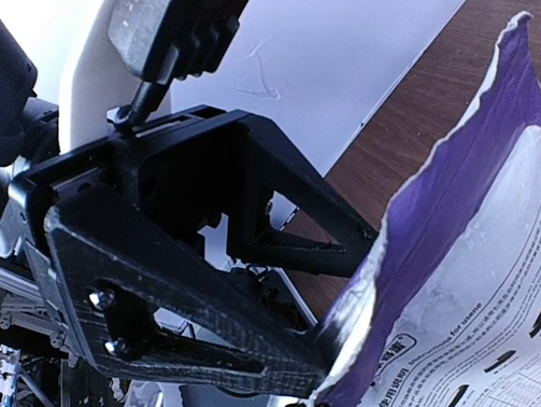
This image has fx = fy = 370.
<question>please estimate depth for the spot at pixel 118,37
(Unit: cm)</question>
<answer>Around 8.9cm.</answer>
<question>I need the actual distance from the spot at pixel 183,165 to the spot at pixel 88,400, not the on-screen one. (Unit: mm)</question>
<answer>Roughly 3768mm.</answer>
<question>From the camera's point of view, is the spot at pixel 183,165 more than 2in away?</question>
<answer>Yes</answer>
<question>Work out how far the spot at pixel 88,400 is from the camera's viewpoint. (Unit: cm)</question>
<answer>Its depth is about 288.3cm.</answer>
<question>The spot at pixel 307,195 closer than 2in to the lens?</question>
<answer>No</answer>
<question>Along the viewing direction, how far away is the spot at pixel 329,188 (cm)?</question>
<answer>I'd say 13.5cm.</answer>
